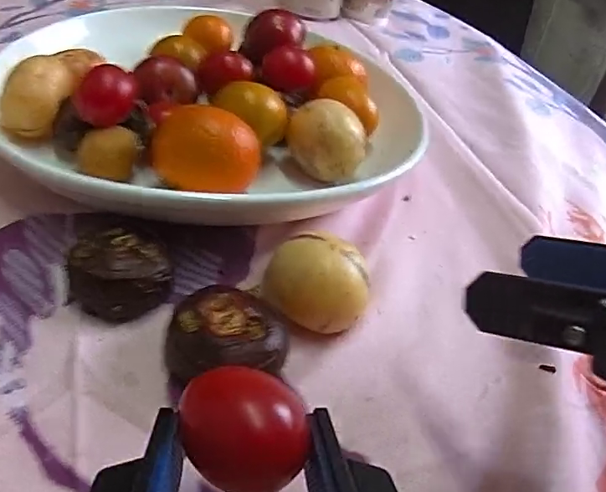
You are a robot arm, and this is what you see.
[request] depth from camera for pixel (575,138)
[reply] 41.2 cm
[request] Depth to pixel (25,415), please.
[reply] 14.6 cm
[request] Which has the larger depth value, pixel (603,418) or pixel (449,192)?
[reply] Pixel (449,192)
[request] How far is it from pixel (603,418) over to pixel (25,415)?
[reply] 23.2 cm
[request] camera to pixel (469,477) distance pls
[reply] 16.3 cm
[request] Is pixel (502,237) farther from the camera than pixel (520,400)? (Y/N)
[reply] Y
